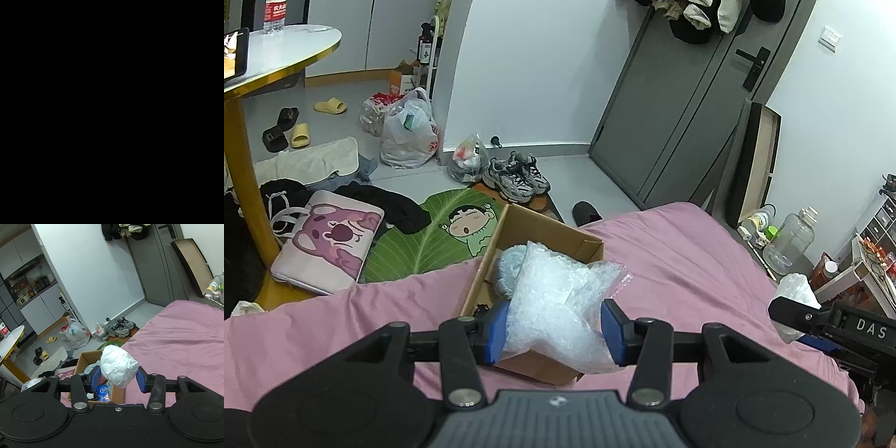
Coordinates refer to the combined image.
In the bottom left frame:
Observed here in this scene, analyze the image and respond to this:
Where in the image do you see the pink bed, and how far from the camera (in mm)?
[192,348], 405 mm

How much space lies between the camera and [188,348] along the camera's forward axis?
1.354ft

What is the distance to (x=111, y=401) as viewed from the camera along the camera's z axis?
31.2 cm

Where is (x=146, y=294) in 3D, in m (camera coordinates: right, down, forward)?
(0.474, -0.572, 1.673)

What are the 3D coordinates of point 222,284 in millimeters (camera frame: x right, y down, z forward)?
(621, -300, 484)

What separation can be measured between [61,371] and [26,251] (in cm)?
223.2

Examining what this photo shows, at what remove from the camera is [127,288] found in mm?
1530

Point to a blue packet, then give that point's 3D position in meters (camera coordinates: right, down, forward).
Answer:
(103, 393), at (-0.031, 0.192, 0.397)

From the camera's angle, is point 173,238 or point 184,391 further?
point 173,238

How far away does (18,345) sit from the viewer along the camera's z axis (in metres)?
2.459

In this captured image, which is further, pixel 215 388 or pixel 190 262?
pixel 190 262

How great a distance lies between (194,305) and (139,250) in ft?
3.522

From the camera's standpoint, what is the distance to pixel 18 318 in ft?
7.601

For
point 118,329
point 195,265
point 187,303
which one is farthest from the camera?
point 118,329

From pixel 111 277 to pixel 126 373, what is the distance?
4.736 ft

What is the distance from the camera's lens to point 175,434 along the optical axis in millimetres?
34

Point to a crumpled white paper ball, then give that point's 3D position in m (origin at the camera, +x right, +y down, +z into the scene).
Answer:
[118, 367], at (0.006, 0.029, 0.119)

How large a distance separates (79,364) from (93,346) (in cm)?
98.2

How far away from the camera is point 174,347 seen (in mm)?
448

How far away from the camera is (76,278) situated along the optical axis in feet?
3.901
